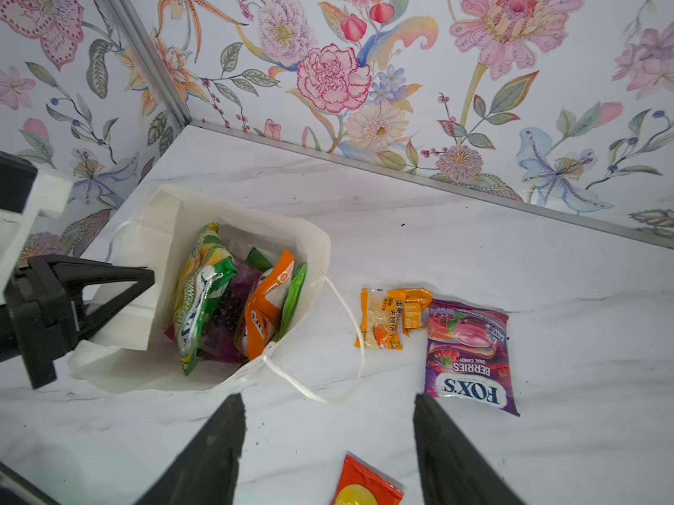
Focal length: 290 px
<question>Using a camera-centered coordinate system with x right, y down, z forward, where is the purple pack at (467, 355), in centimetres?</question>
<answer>21.5, 15.9, 43.9</answer>
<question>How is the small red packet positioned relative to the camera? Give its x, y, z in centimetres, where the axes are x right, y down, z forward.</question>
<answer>5.5, 31.4, 38.5</answer>
